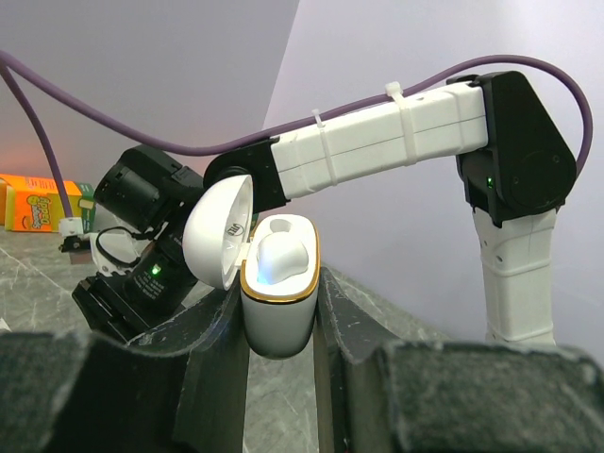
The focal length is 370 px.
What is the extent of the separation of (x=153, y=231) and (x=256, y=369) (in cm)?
24.4

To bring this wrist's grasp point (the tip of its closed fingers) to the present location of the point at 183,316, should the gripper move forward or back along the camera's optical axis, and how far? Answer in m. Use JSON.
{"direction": "back", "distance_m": 0.058}

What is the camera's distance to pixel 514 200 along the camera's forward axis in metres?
0.31

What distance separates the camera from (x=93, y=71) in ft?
2.08

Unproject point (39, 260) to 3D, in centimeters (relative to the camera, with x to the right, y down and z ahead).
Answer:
(-38.8, 4.8, 54.2)

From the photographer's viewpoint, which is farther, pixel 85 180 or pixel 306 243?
pixel 85 180

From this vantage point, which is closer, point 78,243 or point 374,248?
point 78,243

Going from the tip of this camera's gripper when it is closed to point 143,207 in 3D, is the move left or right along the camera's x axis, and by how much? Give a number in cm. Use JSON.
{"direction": "left", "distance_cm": 13.0}

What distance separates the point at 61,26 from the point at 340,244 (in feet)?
2.21

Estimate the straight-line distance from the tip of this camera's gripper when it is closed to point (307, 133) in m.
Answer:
0.18

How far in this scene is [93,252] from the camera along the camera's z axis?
1.188 feet

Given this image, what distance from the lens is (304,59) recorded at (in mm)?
899

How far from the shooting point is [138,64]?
68.6 cm

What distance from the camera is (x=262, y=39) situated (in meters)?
0.86

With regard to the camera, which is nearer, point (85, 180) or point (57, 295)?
point (57, 295)

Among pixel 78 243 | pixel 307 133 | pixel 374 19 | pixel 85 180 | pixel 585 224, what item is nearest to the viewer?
pixel 307 133

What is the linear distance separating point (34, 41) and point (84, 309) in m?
0.47

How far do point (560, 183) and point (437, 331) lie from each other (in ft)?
1.64

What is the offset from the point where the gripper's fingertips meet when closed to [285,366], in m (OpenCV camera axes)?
(-0.015, 0.170, 0.352)

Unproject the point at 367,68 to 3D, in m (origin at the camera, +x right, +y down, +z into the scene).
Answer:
(0.147, -0.353, 0.810)

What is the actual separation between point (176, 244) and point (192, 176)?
0.217ft

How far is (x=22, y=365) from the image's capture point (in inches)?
1.27

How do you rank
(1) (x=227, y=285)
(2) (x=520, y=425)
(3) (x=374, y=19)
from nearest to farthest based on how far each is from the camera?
(2) (x=520, y=425) < (1) (x=227, y=285) < (3) (x=374, y=19)

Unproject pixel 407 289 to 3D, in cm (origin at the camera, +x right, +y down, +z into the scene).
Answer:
(23.4, 13.3, 81.3)

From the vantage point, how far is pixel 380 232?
83.5 cm

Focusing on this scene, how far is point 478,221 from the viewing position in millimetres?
365

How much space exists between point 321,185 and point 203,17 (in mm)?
608
